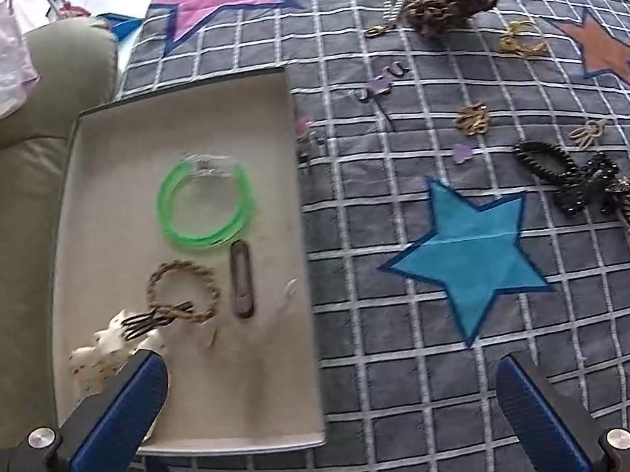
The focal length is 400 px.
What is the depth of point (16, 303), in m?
0.398
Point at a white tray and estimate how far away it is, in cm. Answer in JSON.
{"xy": [256, 418], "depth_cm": 25.7}
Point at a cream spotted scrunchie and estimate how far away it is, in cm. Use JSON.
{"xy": [101, 352], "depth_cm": 23.4}
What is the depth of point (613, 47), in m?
0.372
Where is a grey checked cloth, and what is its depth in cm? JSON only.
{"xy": [475, 396], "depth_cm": 25.9}
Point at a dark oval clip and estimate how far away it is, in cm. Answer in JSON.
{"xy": [241, 279], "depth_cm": 28.8}
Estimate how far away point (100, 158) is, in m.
0.331
